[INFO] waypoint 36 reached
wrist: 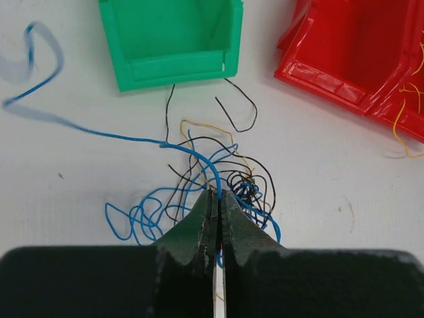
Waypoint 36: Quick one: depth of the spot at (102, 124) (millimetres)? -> 294 millimetres
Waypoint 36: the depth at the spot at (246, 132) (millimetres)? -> 325 millimetres
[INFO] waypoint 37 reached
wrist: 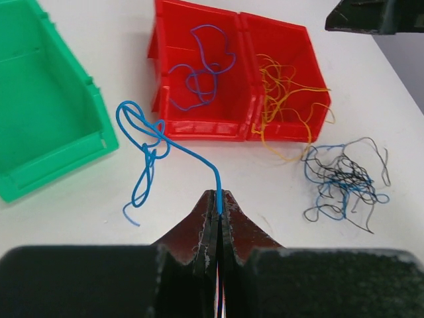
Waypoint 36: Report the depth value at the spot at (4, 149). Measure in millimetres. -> 272 millimetres
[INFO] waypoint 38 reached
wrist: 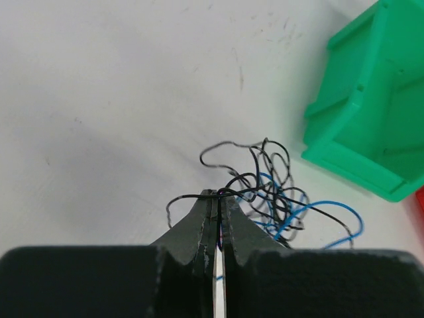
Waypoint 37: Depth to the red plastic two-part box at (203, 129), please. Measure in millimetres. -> 367 millimetres
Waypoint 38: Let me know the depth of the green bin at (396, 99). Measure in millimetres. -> 333 millimetres
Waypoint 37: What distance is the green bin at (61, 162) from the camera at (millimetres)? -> 295 millimetres
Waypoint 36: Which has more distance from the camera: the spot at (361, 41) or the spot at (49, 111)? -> the spot at (361, 41)
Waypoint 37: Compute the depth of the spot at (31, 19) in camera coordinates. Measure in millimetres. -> 318 millimetres
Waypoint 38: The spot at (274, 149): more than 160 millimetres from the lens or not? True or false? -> true
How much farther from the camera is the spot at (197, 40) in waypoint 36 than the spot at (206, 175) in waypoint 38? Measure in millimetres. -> 62 millimetres
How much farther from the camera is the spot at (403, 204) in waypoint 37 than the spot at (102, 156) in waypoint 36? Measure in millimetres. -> 190 millimetres
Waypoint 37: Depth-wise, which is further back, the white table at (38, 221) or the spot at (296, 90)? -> the spot at (296, 90)
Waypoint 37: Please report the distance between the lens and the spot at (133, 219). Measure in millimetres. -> 333 millimetres
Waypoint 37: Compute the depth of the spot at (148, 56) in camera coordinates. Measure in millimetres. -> 421 millimetres
